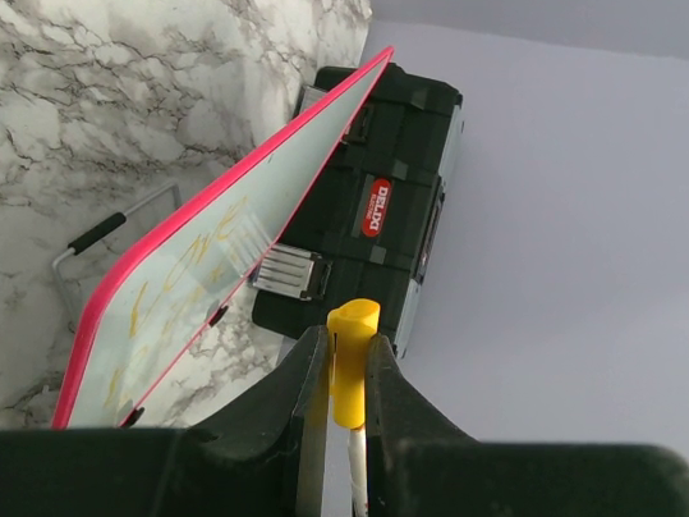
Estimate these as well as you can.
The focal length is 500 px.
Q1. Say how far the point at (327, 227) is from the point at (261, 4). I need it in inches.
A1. 10.8

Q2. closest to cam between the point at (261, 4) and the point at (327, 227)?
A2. point at (261, 4)

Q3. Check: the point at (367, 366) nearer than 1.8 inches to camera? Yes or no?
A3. no

